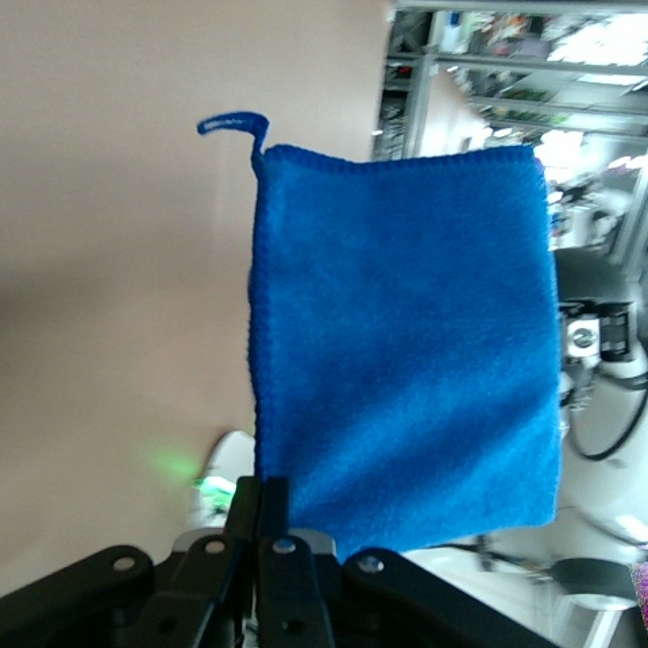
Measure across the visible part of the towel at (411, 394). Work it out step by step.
Real size ≈ 14.1 cm
Opposite edges: (372, 162), (436, 543)
Apparent size = √((436 - 372)² + (543 - 162)²) = 386 px
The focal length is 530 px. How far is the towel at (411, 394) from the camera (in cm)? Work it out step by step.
Depth = focal length × real size / apparent size = 530 × 14.1 / 386 = 19.4 cm
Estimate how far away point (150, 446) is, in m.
0.760
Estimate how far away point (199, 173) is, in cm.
70.3
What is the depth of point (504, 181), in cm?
20.3
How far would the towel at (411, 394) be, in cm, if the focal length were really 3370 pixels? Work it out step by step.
Depth = focal length × real size / apparent size = 3370 × 14.1 / 386 = 123.1 cm
